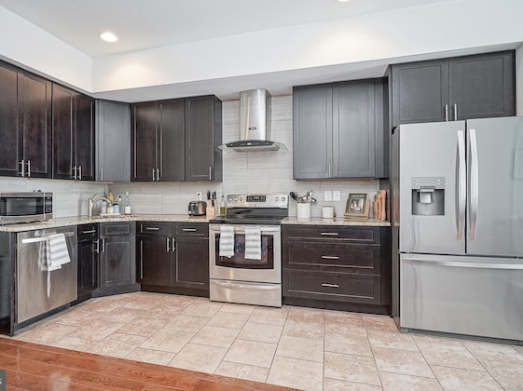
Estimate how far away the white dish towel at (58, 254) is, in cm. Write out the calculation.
Edge pixels: (58, 233), (58, 269)
Real span ≈ 33.7 cm
Apparent span = 269 - 233 = 36 px
Focal length ≈ 310 px
Distance = focal length · real span / apparent span = 310 · 33.7 / 36 = 290.2 cm
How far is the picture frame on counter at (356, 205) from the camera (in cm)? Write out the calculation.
Edge pixels: (356, 192), (356, 217)
Real span ≈ 28.0 cm
Apparent span = 217 - 192 = 25 px
Distance = focal length · real span / apparent span = 310 · 28.0 / 25 = 347.2 cm
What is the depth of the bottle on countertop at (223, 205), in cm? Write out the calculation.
Edge pixels: (222, 194), (222, 217)
Real span ≈ 30.2 cm
Apparent span = 217 - 194 = 23 px
Distance = focal length · real span / apparent span = 310 · 30.2 / 23 = 407.0 cm
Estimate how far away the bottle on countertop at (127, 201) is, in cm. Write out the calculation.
Edge pixels: (127, 190), (128, 214)
Real span ≈ 34.5 cm
Apparent span = √((128 - 127)² + (214 - 190)²) = 24 px
Distance = focal length · real span / apparent span = 310 · 34.5 / 24 = 445.6 cm
